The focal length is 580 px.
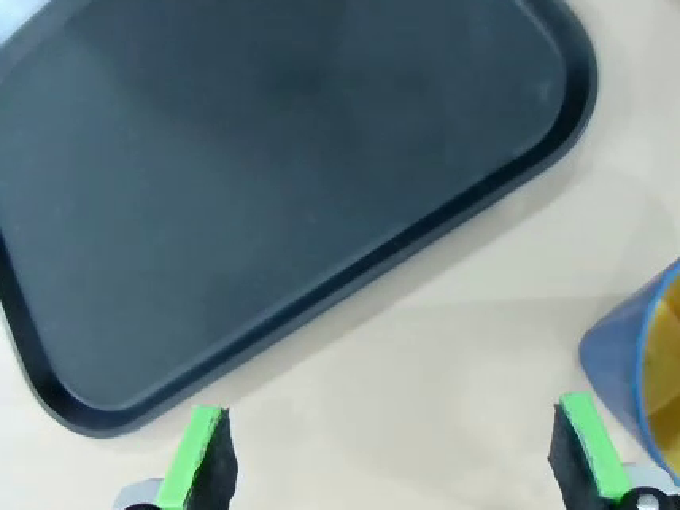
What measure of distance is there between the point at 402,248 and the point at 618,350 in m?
0.117

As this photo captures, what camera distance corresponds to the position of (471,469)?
0.249 metres

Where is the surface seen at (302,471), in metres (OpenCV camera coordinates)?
(-0.019, 0.104, 0.265)

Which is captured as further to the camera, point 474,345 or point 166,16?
point 166,16

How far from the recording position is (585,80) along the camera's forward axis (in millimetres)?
246

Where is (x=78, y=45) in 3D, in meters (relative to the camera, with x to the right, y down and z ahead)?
(-0.167, -0.131, 0.322)

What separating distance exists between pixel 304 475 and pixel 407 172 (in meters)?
0.154

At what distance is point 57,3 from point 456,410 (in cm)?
34.3

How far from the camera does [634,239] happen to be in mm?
246

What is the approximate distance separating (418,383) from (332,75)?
6.19 inches

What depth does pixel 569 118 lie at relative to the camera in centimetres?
24.9

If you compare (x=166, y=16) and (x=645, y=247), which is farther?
(x=166, y=16)

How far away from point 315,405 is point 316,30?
0.624 feet

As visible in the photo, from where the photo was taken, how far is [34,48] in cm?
33.1

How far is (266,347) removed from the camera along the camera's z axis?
0.846ft

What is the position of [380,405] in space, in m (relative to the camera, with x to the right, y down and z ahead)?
(0.018, 0.070, 0.261)

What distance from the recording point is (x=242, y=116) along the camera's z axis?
0.949ft

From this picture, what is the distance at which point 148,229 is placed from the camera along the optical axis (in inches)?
11.51

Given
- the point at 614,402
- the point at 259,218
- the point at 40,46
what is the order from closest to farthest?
the point at 614,402, the point at 259,218, the point at 40,46

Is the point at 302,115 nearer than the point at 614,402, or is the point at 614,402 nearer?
the point at 614,402

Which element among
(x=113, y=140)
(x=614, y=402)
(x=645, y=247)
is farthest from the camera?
(x=113, y=140)

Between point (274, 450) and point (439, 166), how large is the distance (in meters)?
0.158

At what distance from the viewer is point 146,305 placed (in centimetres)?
28.7
